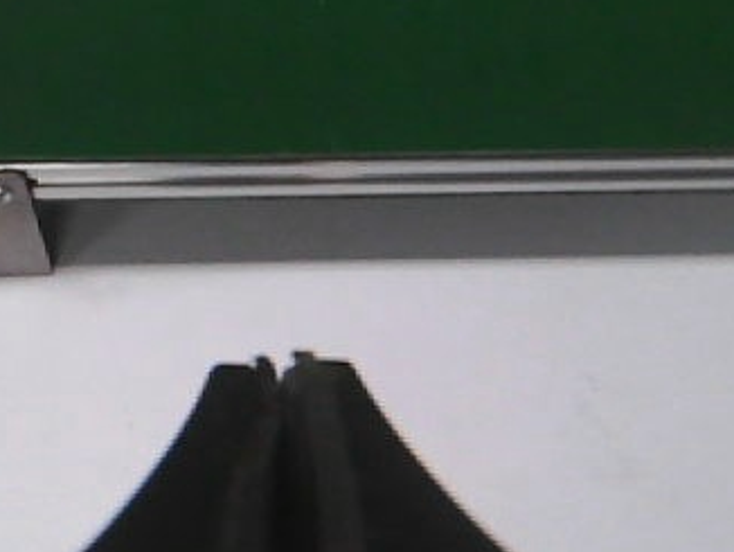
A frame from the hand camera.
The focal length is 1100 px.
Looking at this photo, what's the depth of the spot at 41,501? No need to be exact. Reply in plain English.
It's about 349 mm away.
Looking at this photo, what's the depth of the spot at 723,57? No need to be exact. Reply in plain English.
It's about 369 mm away.
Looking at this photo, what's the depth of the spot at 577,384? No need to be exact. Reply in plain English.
It's about 387 mm away.
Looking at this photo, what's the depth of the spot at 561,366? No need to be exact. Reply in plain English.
It's about 389 mm away.
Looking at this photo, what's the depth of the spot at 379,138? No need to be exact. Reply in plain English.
It's about 341 mm away.
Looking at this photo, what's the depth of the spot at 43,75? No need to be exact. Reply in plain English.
It's about 337 mm away.
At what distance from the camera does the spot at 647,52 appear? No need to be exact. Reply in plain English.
It's about 367 mm away.
